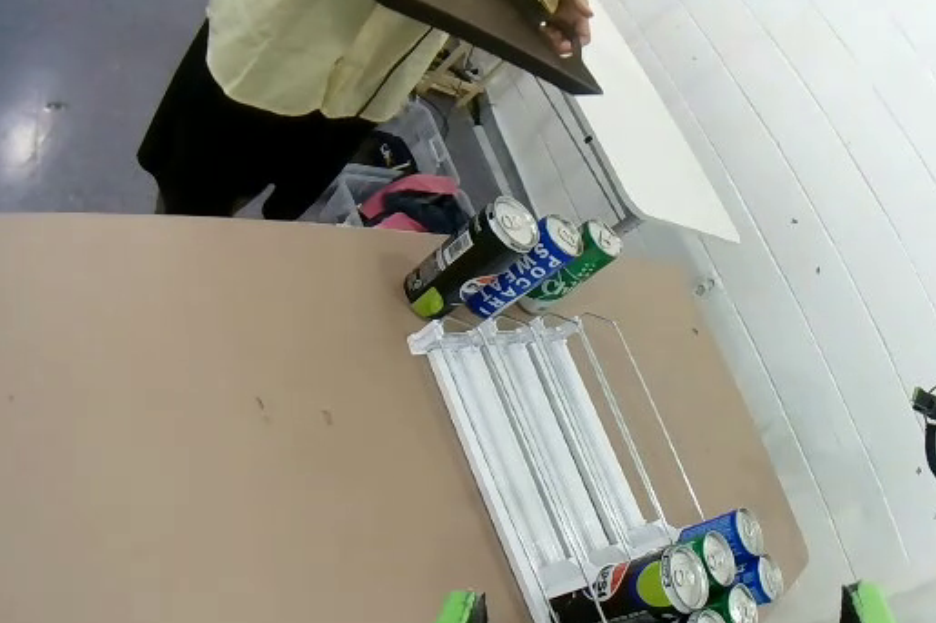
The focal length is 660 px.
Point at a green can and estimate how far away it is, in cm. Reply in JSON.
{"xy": [600, 242], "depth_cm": 67.6}
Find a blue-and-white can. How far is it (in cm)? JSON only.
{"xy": [738, 525], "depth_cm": 62.2}
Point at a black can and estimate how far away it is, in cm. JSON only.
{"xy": [646, 589], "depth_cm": 50.4}
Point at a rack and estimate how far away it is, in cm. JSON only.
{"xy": [569, 516], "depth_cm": 65.1}
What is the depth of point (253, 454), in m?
0.43
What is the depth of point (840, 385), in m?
1.88
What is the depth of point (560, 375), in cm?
74.0
